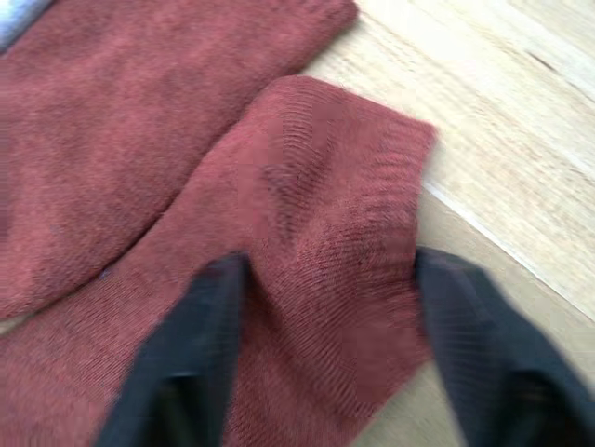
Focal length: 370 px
> State how much farther from the camera the spot at pixel (528, 230) is than the spot at pixel (350, 394). [metres]
0.021 meters
> the spot at pixel (117, 291) further from lens than the spot at pixel (502, 25)
no
> How much is the distance from the spot at pixel (117, 291) to the spot at pixel (350, 394)? [metres]
0.066 meters
> The spot at pixel (568, 60): more than 0.29 meters from the lens or not?
no
> Range to the spot at pixel (459, 33)? [metres]
0.125 meters
> For the log: distance between the spot at pixel (568, 60) and the spot at pixel (100, 196)? [metres]
0.157 meters
